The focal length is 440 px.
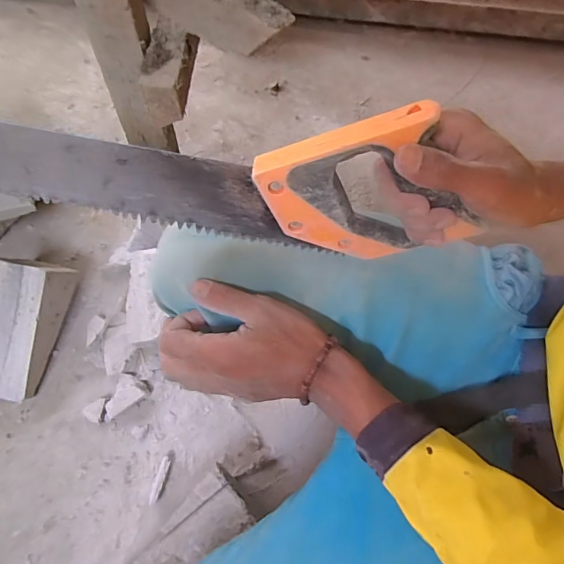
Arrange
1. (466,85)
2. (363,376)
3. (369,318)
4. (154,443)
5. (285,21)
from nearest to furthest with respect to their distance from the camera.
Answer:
(363,376) < (369,318) < (285,21) < (154,443) < (466,85)

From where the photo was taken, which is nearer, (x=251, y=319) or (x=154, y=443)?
(x=251, y=319)

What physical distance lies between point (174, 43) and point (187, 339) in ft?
1.06

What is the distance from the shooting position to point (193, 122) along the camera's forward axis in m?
0.86

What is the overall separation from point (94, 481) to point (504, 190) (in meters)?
0.65

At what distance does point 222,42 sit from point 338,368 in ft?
1.19

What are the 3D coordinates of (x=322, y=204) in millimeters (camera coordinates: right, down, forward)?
(28, -54, 306)

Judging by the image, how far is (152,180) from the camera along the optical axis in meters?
0.31

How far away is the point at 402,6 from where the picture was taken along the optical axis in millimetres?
851

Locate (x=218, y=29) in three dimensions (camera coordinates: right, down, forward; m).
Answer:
(-0.065, -0.259, 0.450)

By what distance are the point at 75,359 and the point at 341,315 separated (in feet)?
1.68

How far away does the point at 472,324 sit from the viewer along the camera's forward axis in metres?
0.38

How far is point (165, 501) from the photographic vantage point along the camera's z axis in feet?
2.01

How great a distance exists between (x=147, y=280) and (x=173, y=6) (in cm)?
38.6

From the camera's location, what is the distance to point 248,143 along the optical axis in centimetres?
81.7

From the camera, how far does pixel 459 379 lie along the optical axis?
0.38 m

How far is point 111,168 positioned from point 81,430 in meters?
0.49

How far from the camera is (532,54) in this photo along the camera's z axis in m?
0.90

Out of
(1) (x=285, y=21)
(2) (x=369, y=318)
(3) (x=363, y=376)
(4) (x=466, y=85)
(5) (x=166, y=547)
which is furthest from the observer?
(4) (x=466, y=85)

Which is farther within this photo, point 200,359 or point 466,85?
point 466,85

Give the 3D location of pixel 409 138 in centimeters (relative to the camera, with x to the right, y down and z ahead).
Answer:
(7.7, -8.6, 26.2)

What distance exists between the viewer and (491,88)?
0.84 meters

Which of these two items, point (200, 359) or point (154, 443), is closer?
point (200, 359)
